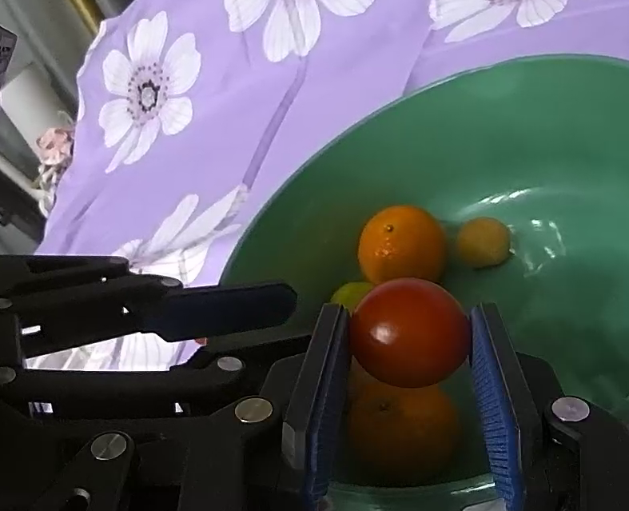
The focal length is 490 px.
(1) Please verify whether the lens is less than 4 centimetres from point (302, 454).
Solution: No
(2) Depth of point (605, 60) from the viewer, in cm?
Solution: Roughly 16.6 centimetres.
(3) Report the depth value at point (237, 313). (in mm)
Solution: The depth is 175 millimetres.
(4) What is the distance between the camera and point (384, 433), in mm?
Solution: It's roughly 166 millimetres from the lens.
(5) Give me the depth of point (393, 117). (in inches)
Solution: Its depth is about 9.6 inches.
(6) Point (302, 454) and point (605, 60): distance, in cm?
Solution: I get 18.8 centimetres.
